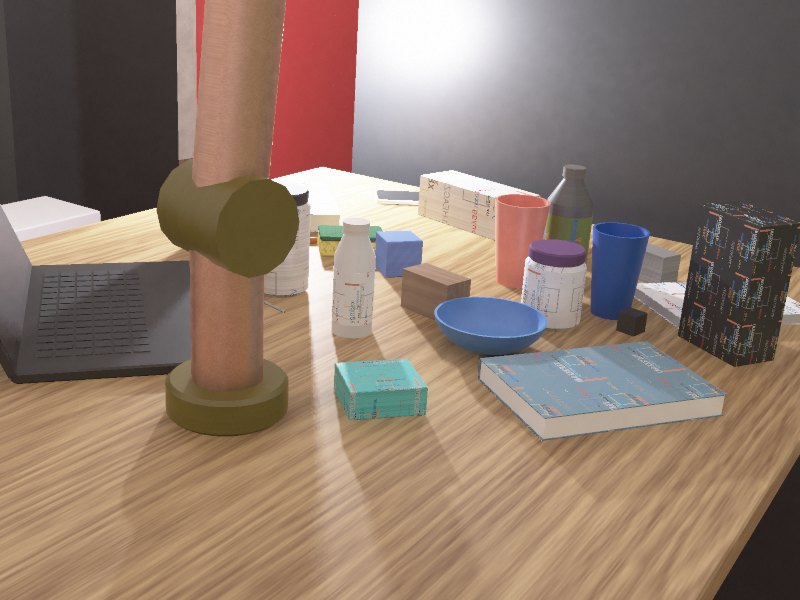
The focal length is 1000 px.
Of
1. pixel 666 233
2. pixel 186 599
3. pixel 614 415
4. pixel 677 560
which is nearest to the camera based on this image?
pixel 186 599

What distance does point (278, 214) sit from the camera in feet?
2.799

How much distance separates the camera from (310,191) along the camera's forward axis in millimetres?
1631

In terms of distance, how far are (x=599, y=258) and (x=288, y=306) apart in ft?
1.247

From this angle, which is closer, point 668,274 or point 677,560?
point 677,560

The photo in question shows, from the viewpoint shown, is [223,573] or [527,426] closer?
[223,573]

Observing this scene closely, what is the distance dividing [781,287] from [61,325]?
78.5 cm

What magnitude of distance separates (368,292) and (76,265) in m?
0.405

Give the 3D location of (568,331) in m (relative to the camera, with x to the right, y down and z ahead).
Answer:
(0.199, 0.037, 1.183)

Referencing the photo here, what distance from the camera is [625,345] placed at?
3.570ft

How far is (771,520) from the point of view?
68.21 inches

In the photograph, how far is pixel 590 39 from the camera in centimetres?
168.8

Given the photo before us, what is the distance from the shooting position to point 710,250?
1125 millimetres

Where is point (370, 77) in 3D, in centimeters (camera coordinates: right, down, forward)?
(-5.8, -43.5, 195.1)

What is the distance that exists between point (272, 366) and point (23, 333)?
292 mm

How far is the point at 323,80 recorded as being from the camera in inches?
103.48

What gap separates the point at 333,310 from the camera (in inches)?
44.33
